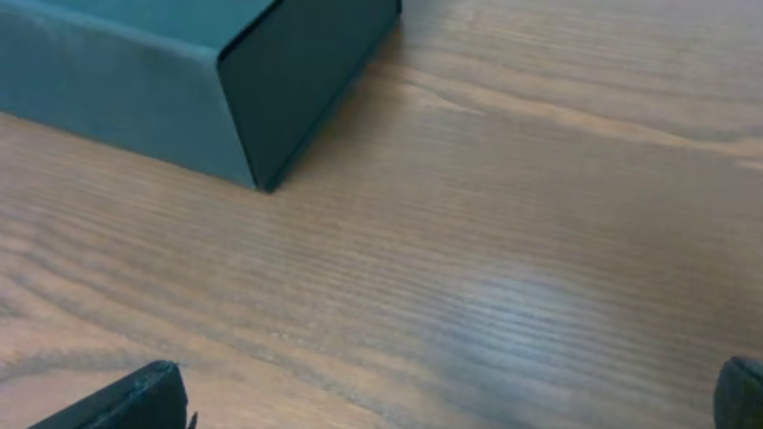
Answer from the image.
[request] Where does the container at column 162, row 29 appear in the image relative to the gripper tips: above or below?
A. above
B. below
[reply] A
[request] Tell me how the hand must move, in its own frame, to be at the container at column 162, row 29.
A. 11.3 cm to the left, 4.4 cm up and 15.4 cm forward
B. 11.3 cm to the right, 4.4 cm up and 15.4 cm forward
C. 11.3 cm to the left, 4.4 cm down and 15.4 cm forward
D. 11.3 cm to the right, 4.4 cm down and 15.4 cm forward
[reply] A
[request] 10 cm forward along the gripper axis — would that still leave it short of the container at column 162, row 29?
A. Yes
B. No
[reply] A
